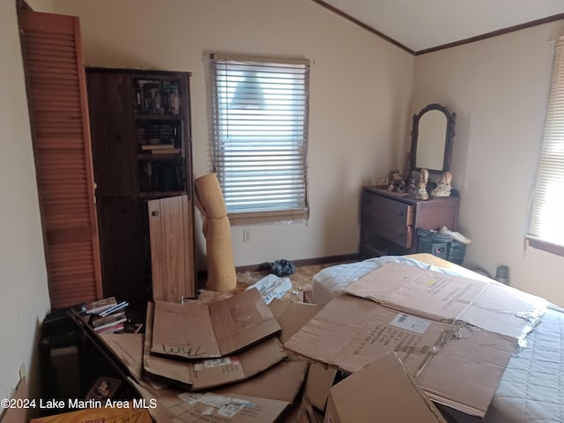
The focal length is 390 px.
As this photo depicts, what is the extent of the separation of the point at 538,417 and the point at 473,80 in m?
2.96

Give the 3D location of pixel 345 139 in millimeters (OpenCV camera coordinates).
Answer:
(641, -720, 3945)

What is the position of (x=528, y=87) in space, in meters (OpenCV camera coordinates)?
(1.82, -0.91, 2.90)

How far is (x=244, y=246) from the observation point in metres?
3.77

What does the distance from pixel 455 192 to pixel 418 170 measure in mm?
485

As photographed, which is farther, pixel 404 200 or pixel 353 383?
pixel 404 200

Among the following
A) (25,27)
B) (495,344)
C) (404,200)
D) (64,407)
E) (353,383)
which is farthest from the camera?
(404,200)

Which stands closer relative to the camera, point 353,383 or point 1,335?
point 353,383

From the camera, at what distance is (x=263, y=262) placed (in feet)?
12.7

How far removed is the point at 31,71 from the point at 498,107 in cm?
319

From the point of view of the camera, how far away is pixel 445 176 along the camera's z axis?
3.46 m

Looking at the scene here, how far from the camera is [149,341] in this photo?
144cm

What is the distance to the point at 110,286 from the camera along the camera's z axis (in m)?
3.04

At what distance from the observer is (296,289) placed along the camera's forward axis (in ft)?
11.2

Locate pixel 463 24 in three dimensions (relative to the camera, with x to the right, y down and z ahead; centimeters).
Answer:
(144, -149, 314)

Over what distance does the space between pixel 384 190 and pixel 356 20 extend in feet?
5.36

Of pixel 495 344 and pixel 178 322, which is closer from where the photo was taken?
pixel 495 344

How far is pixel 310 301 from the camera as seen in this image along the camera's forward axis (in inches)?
93.7

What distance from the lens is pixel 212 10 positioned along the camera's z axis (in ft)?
10.9

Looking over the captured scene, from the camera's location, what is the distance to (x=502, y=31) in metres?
3.02

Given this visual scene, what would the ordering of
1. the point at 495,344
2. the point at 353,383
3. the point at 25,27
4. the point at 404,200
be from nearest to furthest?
the point at 353,383 → the point at 495,344 → the point at 25,27 → the point at 404,200

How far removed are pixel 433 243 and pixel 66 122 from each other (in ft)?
9.10

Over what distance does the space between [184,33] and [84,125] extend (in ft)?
5.45
